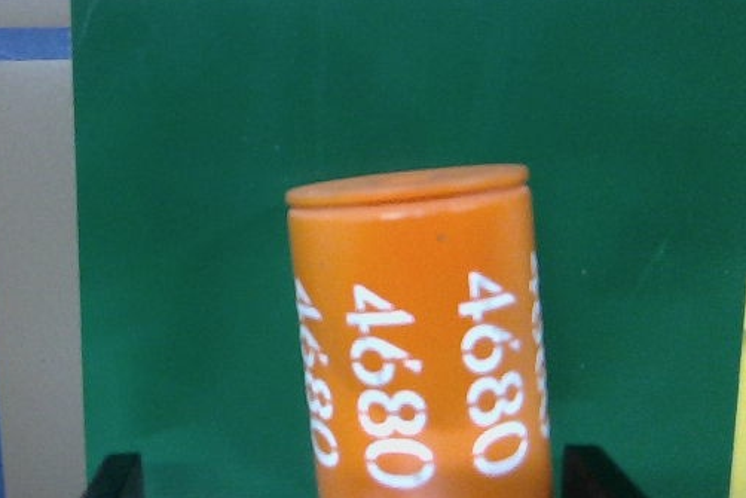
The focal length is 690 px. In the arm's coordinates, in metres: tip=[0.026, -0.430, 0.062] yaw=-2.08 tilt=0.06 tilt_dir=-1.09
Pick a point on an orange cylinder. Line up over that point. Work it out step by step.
Orange cylinder: pixel (418, 275)
Going straight down, the gripper lands at: (348, 466)
Offset right in the picture ≈ 0.009 m
Offset up in the picture ≈ 0.049 m
Picture right, in the arm's axes = (cos(yaw), sin(yaw)) = (cos(-2.08), sin(-2.08)) = (-0.487, -0.873)
Picture up, in the arm's axes = (-sin(yaw), cos(yaw)) = (0.873, -0.487)
Move = offset right * picture right + offset up * picture up = 0.009 * (-0.487, -0.873) + 0.049 * (0.873, -0.487) = (0.038, -0.032) m
Target = tip + move = (0.026, -0.430) + (0.038, -0.032) = (0.064, -0.462) m
Distance to move = sqrt(0.038^2 + (-0.032)^2) = 0.050 m
Lined up already (within 0.02 m)? 0.050 >= 0.02, so no
